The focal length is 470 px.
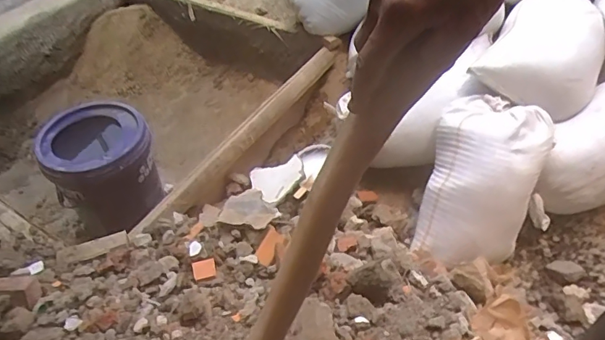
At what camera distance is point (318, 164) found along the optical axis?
4.702 ft

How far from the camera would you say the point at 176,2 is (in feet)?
6.207

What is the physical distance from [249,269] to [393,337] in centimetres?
35.4

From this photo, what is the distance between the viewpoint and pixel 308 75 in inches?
62.98

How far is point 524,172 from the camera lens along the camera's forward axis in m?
1.188

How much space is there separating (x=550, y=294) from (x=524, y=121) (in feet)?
1.598

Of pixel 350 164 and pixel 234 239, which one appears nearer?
pixel 350 164

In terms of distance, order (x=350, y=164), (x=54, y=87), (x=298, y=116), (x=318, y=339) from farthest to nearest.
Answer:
(x=54, y=87) > (x=298, y=116) > (x=318, y=339) > (x=350, y=164)

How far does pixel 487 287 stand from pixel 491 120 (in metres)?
0.438

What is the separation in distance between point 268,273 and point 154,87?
1200mm

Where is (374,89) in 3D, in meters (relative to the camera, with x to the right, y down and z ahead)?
(0.052, -0.059, 0.342)

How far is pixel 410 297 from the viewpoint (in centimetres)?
99.1

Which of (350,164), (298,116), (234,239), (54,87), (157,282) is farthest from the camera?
(54,87)

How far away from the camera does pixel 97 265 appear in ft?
3.471

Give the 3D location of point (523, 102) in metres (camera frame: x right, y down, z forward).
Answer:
(0.628, -0.193, 1.332)

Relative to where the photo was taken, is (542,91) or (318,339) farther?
(542,91)

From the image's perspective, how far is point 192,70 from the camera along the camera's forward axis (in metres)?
1.989

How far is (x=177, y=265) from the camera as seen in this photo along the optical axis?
3.405 feet

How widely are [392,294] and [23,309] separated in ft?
2.368

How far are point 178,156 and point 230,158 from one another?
42.0cm

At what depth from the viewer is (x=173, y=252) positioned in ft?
3.476

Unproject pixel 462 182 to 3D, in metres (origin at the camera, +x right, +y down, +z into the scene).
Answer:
(0.416, 0.032, 1.220)
